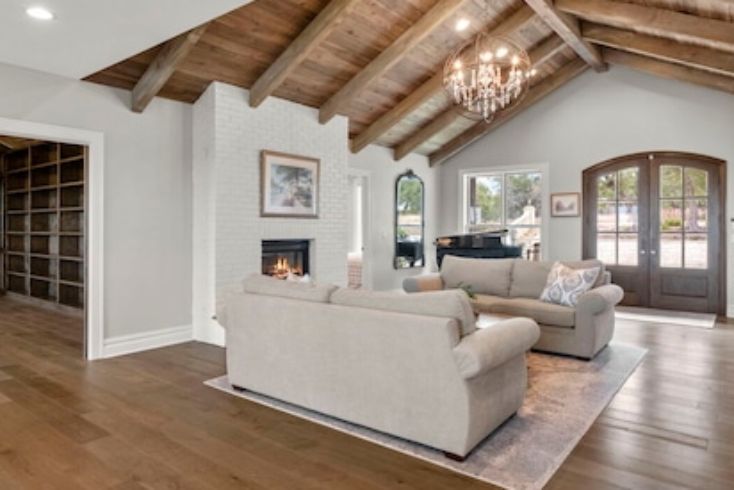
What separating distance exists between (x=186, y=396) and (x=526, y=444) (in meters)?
2.41

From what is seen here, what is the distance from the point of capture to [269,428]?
311 centimetres

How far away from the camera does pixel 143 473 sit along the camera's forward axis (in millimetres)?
2532

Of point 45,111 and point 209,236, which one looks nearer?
point 45,111

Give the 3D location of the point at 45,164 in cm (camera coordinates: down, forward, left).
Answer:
(-123, 738, 490)

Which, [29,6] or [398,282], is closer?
[29,6]

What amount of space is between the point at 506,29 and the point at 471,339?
4.61 metres

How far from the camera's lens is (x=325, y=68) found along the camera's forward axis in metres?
5.71

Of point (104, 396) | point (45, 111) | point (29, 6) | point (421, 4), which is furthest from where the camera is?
point (421, 4)

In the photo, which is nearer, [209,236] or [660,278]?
[209,236]

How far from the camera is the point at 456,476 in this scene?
8.28 feet

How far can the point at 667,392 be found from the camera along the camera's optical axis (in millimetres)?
3758

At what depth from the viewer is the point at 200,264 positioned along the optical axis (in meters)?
5.45

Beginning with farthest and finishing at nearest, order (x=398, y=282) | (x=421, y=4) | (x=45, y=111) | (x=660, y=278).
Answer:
(x=398, y=282), (x=660, y=278), (x=421, y=4), (x=45, y=111)

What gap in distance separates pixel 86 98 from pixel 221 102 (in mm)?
1283

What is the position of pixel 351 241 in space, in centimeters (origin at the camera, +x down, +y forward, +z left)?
(-8, 897, 29)

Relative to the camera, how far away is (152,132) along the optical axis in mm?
5169

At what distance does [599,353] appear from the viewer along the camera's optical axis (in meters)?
4.80

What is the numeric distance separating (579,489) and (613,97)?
6.77 m

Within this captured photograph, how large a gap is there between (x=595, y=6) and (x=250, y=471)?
5481 mm

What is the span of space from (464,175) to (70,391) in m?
7.15

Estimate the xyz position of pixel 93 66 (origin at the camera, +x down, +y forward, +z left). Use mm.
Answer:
(-1512, 4091, 2317)

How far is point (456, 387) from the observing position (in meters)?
2.64
